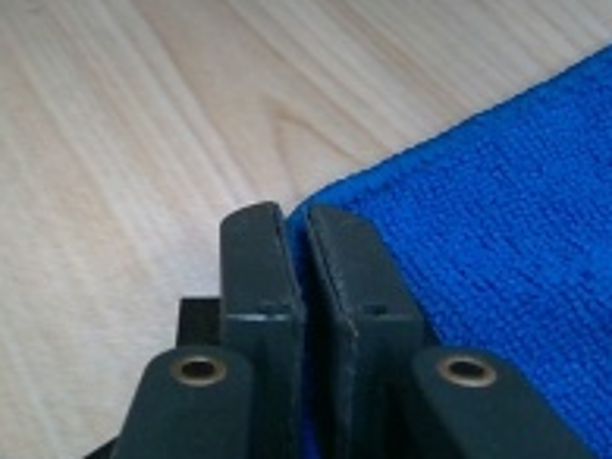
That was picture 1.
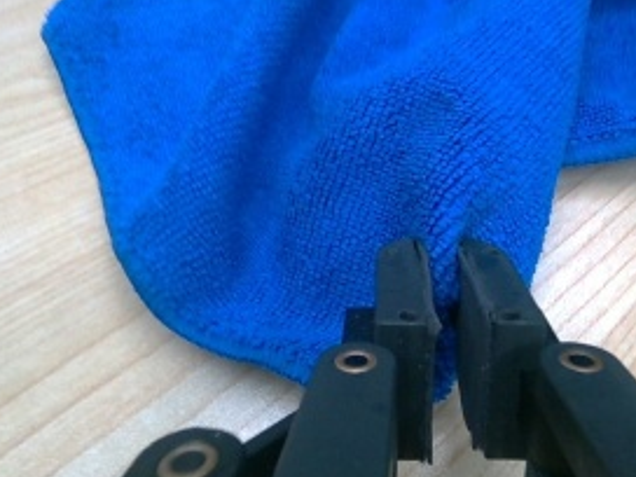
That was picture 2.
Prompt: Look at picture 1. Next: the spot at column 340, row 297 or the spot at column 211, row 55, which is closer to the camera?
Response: the spot at column 340, row 297

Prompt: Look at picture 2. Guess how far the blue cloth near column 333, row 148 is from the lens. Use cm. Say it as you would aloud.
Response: twelve centimetres

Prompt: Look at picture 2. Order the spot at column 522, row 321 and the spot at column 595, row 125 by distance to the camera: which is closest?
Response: the spot at column 522, row 321

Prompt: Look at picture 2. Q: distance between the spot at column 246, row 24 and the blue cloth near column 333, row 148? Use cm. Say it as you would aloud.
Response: seven centimetres

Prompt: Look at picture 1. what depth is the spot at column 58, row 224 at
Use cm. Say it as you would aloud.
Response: thirteen centimetres

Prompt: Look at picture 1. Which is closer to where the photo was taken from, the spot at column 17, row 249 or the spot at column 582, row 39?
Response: the spot at column 17, row 249

